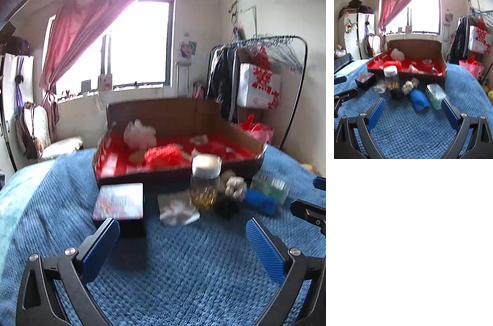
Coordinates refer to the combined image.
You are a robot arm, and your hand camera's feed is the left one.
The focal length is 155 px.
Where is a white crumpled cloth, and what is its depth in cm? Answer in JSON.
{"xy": [178, 211], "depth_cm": 22.6}
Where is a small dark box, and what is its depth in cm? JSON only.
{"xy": [120, 204], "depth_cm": 19.0}
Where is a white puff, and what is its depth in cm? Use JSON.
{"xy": [139, 133], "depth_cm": 37.6}
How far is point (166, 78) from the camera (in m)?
1.67
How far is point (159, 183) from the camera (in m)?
0.28
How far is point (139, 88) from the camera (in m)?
1.57
